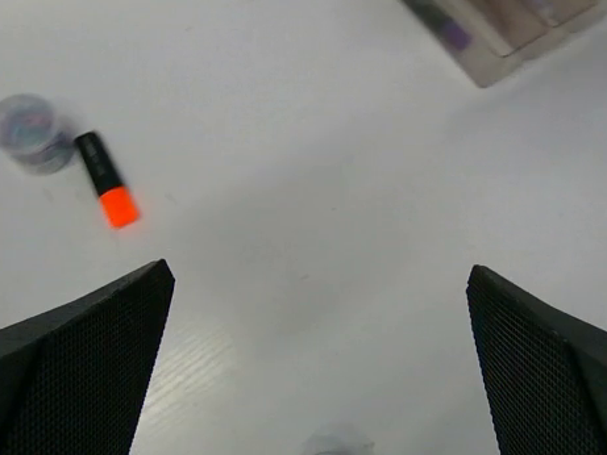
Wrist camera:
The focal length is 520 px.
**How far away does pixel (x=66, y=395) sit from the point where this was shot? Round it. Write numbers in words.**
Ten centimetres.

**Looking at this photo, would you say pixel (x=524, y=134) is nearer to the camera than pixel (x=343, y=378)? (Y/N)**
N.

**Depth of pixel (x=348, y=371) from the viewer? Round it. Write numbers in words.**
Forty-seven centimetres.

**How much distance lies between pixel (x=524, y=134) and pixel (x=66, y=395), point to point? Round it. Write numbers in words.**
Fifty-seven centimetres.

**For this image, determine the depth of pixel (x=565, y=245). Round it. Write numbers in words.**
Fifty-three centimetres.

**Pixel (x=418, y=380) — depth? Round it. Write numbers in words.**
Forty-seven centimetres.

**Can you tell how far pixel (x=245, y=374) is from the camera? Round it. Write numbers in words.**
Forty-seven centimetres.

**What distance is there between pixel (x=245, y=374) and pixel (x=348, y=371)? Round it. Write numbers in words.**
Nine centimetres.

